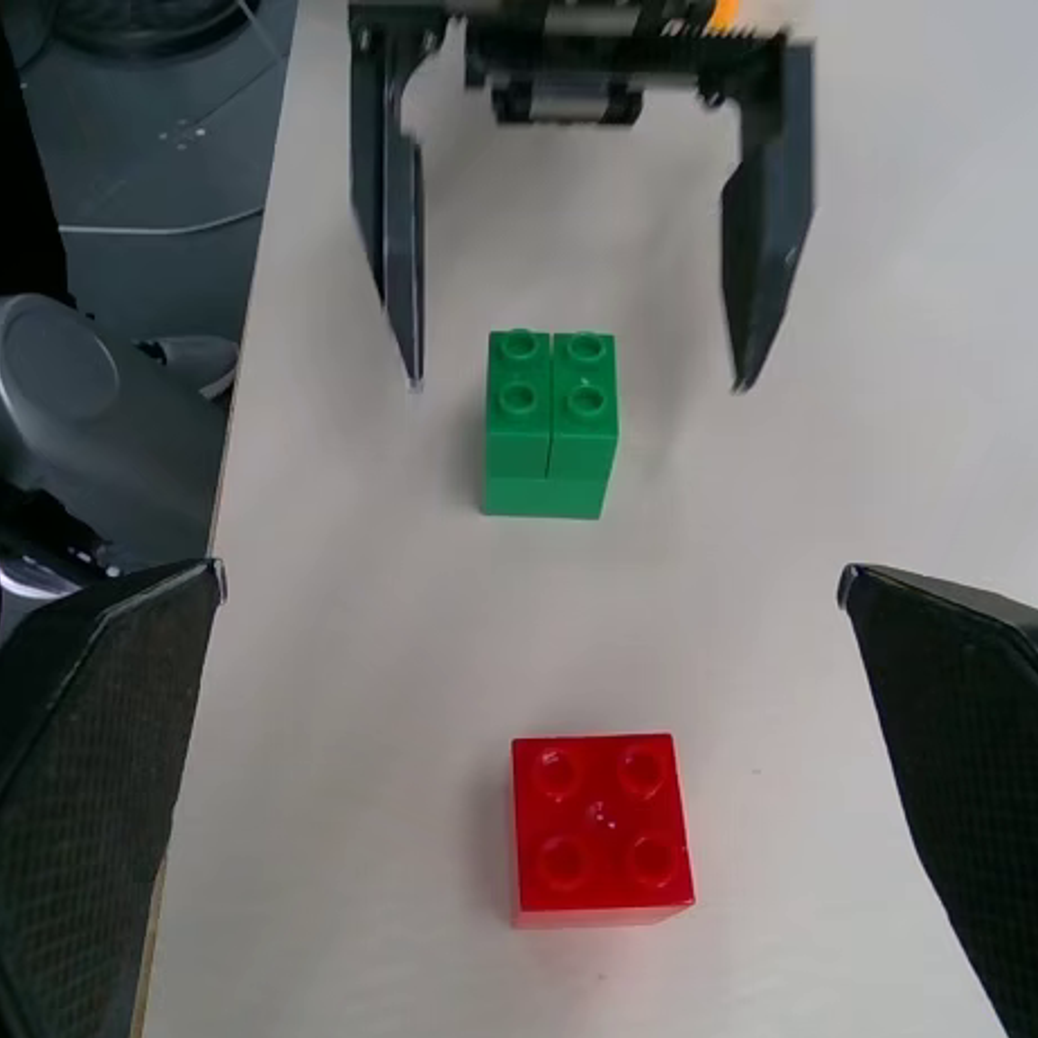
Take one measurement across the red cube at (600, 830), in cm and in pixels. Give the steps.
True size ≈ 3.1 cm
Endpoints: (513, 833), (682, 828)
Size in the image = √((682 - 513)² + (833 - 828)²) = 169 px
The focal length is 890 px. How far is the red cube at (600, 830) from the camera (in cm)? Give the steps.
Depth = focal length × true size / size in the image = 890 × 3.1 / 169 = 16.3 cm
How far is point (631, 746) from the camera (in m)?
0.165
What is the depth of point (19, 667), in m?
0.067
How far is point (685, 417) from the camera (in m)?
0.248
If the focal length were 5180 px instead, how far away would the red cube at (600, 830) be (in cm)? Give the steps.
Depth = focal length × true size / size in the image = 5180 × 3.1 / 169 = 95.0 cm
